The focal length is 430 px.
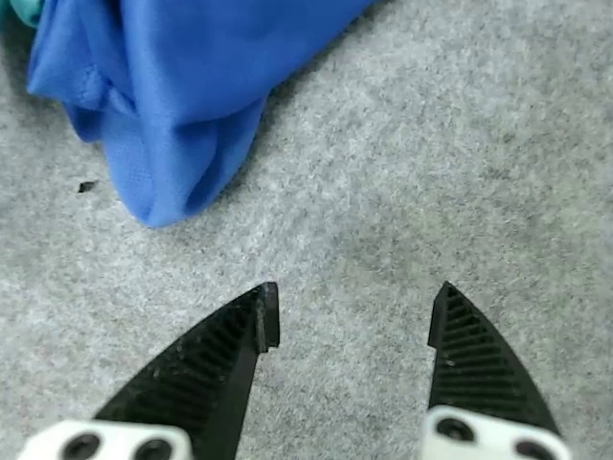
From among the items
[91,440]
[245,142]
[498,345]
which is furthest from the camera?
[245,142]

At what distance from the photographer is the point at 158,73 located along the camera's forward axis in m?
0.108

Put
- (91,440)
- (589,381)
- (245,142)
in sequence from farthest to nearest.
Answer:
(589,381) → (245,142) → (91,440)

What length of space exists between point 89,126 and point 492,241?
149 mm

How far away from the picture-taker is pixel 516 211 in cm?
16.2

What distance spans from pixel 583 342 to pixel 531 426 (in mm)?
125

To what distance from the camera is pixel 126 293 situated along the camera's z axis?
166mm

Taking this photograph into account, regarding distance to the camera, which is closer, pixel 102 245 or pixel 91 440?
pixel 91 440

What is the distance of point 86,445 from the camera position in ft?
0.235

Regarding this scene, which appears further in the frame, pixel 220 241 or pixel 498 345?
pixel 220 241

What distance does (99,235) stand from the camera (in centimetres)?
16.1

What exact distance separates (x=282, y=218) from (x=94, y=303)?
0.079 meters

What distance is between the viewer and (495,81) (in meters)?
0.153

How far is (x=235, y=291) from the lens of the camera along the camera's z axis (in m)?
0.167

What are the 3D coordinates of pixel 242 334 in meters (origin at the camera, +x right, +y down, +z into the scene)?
(-0.013, 0.027, 0.108)

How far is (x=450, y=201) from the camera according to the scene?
6.36 inches

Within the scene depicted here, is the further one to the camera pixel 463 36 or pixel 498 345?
pixel 463 36

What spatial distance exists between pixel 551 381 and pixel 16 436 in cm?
22.0

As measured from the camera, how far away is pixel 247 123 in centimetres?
14.1

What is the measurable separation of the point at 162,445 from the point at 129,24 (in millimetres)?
92

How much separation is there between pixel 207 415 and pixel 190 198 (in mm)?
66

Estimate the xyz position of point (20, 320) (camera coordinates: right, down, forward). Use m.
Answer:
(-0.105, 0.037, 0.168)

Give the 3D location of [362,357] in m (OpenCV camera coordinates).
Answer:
(0.027, 0.053, 0.175)
